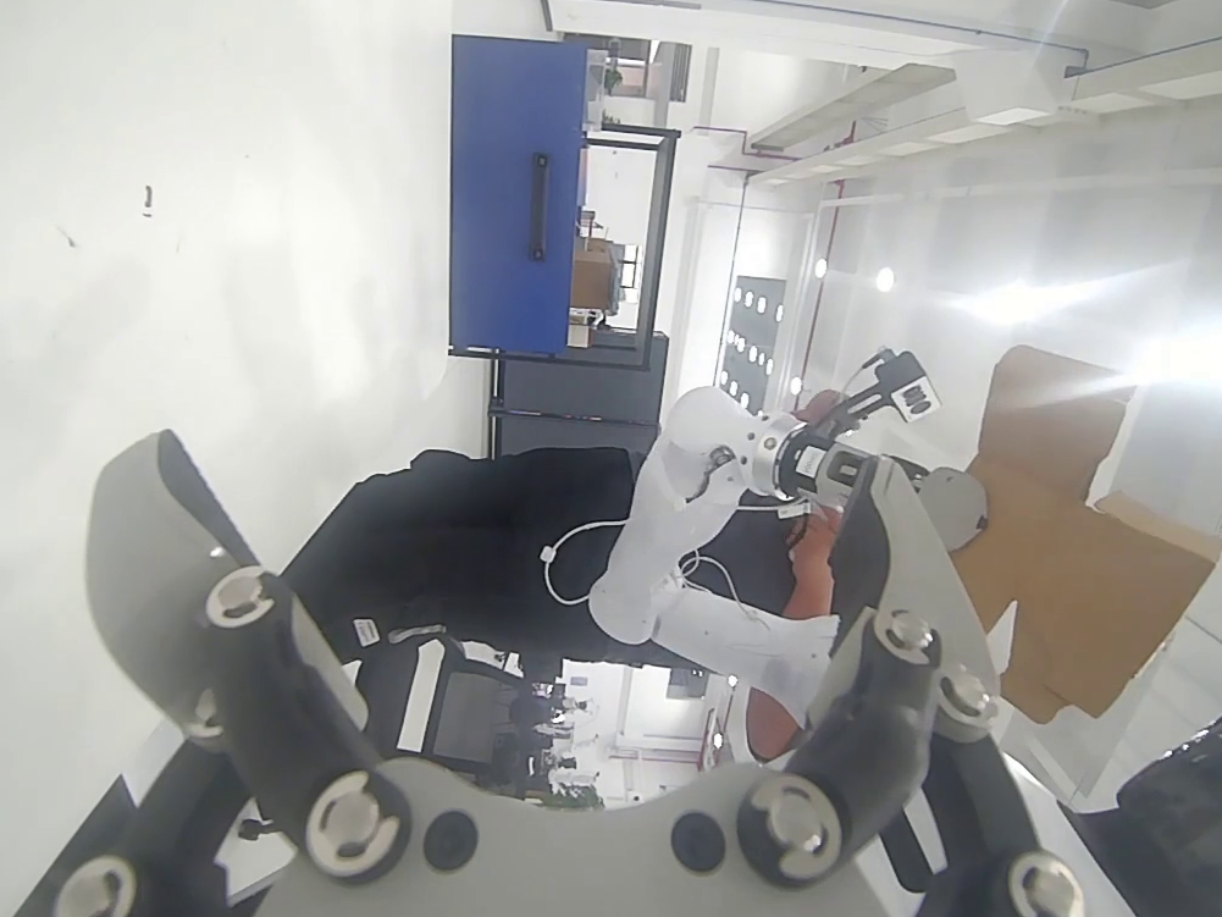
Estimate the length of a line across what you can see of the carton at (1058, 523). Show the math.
Physical span ≈ 19.1 cm
Endpoints: (988, 397), (1140, 669)
Span in the image = √((1140 - 988)² + (669 - 397)²) = 312 px
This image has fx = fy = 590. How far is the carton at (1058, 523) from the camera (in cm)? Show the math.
Distance = focal length · physical span / span in the image = 590 · 19.1 / 312 = 36.1 cm
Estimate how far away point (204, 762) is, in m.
0.077
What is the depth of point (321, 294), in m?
0.376
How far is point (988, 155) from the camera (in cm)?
552.2
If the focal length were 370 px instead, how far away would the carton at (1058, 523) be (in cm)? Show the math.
Distance = focal length · physical span / span in the image = 370 · 19.1 / 312 = 22.7 cm
